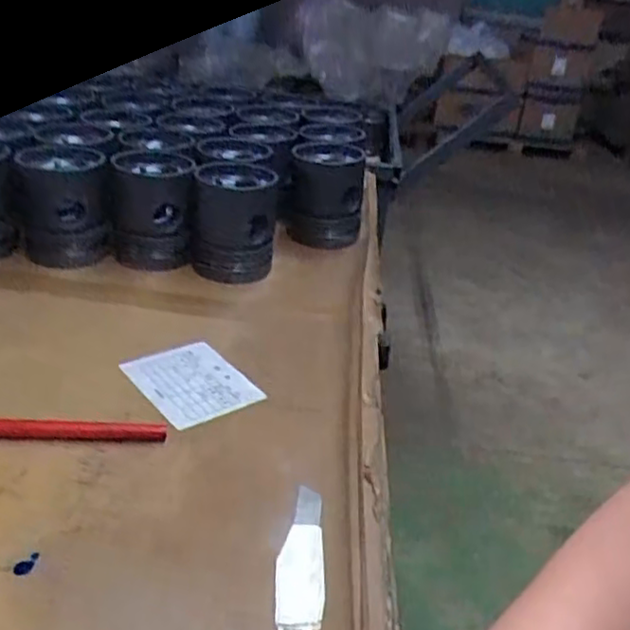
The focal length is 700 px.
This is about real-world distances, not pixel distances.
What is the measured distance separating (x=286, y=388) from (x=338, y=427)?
7.0 centimetres

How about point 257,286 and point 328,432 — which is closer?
point 328,432

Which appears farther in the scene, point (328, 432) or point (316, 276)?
point (316, 276)

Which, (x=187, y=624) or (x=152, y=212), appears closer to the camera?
(x=187, y=624)

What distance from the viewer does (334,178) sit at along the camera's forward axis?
103.0 centimetres

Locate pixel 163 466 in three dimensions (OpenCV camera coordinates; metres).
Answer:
(-0.111, 0.111, 0.511)

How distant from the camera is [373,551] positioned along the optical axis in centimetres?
45.5

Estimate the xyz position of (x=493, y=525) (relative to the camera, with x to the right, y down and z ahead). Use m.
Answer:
(0.519, 0.613, 2.033)

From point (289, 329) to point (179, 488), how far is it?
0.237 meters

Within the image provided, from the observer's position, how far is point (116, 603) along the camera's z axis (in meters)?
0.397

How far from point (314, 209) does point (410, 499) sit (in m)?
1.184

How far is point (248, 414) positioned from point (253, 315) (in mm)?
178

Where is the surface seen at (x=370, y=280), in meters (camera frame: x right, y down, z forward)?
(0.066, -0.040, 0.825)

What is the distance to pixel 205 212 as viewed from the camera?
811 mm

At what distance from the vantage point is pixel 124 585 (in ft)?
1.334

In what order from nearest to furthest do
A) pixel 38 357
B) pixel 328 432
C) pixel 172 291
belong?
pixel 328 432 → pixel 38 357 → pixel 172 291

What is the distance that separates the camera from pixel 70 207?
31.49 inches

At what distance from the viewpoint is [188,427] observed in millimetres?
556

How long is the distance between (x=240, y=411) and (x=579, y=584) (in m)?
0.329

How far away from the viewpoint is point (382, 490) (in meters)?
0.504

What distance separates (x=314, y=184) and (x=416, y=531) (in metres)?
1.202

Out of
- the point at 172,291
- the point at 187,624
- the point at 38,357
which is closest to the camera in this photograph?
the point at 187,624

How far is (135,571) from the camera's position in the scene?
16.48 inches
